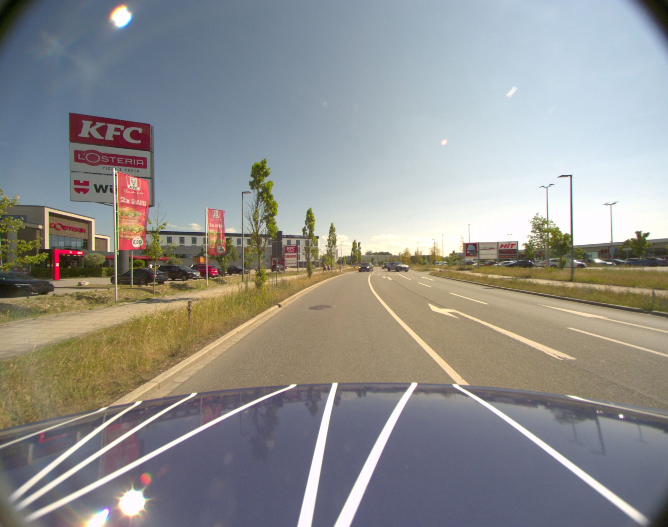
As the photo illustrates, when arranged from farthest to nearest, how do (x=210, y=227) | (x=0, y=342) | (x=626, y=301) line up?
1. (x=210, y=227)
2. (x=626, y=301)
3. (x=0, y=342)

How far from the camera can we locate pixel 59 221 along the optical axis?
34.0m

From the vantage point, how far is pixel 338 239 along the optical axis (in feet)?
108

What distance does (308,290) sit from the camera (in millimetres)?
13910

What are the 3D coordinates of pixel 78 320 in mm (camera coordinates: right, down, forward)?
(-7427, 1585, 6799)

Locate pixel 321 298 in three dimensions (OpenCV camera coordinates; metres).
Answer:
(-0.63, 1.52, 10.92)

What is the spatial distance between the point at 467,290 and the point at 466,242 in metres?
29.9

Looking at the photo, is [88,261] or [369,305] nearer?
[369,305]

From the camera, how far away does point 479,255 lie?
38741 mm

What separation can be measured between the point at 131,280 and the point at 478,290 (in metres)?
24.4

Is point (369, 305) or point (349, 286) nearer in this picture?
point (369, 305)

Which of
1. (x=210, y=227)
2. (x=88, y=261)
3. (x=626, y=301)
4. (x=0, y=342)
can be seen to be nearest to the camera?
(x=0, y=342)

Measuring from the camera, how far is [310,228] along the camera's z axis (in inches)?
830

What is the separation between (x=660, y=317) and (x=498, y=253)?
36189 mm

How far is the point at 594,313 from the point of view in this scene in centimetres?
755

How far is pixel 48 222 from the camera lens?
1261 inches

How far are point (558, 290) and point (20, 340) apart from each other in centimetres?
1937

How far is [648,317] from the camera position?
6908 mm

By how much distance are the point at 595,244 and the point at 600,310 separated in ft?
297

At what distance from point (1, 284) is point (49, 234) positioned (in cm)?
2916

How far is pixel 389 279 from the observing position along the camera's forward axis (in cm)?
2082

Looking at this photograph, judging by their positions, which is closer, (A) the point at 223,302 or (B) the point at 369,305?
(A) the point at 223,302

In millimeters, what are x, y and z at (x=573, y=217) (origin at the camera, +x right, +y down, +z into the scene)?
(15797, -3200, 15573)
